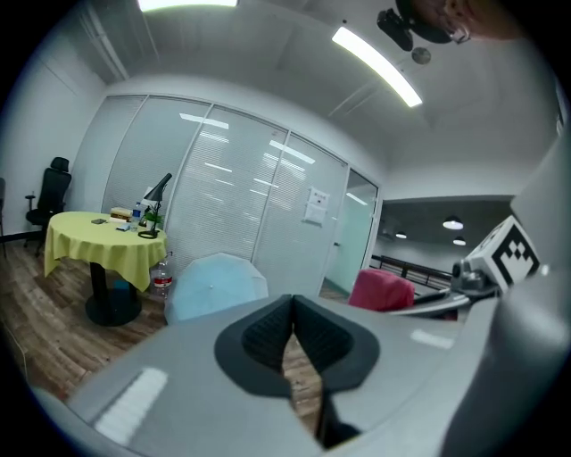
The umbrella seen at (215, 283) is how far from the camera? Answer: 1.03 metres
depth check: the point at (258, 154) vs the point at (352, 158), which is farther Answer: the point at (352, 158)
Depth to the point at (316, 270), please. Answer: 2.11 metres
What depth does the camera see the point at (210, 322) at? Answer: 0.06 metres
